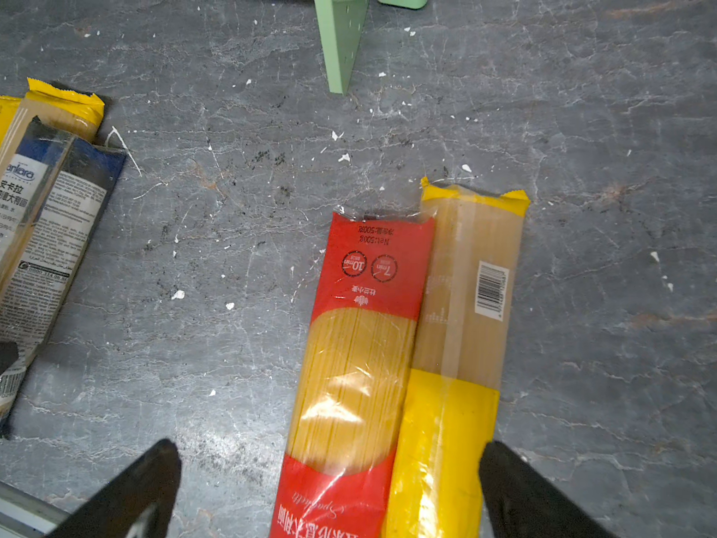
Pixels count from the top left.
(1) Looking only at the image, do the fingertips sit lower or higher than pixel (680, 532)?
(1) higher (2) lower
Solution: 1
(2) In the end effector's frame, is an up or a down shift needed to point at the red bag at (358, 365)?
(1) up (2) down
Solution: 2
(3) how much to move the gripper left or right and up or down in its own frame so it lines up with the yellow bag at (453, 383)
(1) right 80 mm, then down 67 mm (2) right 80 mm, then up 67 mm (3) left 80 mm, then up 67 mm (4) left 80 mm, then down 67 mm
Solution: 1
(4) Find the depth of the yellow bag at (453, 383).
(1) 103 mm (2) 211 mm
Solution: 2
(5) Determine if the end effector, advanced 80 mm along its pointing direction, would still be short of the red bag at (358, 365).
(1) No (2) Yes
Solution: 2
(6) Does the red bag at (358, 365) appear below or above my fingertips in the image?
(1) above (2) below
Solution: 1
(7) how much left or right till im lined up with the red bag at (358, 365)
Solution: right 16 mm
